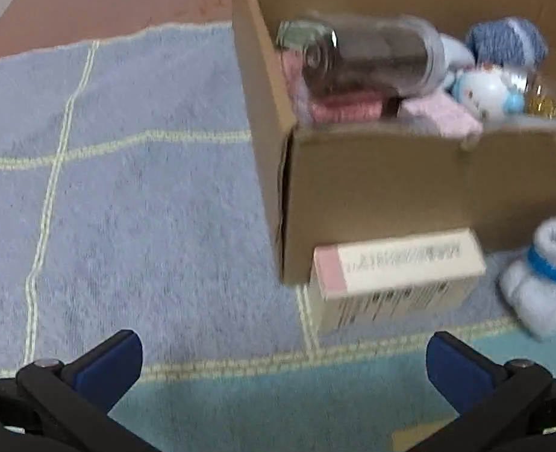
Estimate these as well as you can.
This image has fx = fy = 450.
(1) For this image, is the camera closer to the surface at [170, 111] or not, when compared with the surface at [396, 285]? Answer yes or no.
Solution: no
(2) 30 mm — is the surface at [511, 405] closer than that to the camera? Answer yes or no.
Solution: no
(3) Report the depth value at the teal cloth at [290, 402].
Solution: about 190 mm
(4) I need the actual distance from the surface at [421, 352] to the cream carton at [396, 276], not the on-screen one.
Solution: about 48 mm
